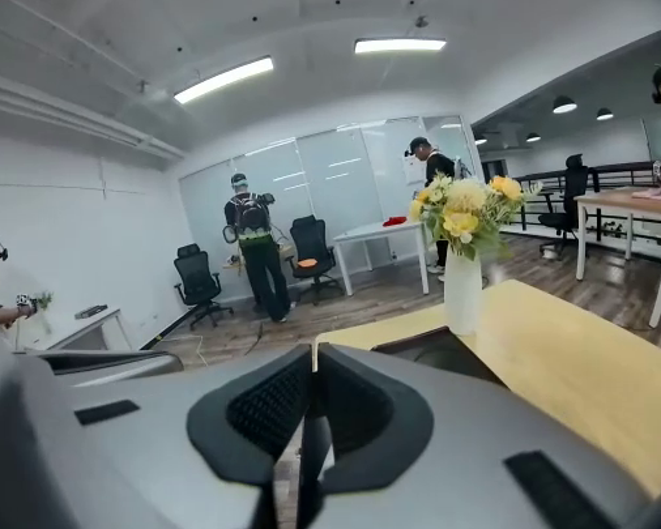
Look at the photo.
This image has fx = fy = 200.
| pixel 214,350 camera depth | 1.71 m. |
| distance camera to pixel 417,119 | 2.74 m. |
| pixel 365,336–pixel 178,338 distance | 2.66 m. |
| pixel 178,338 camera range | 2.03 m. |
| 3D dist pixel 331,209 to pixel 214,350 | 2.40 m. |
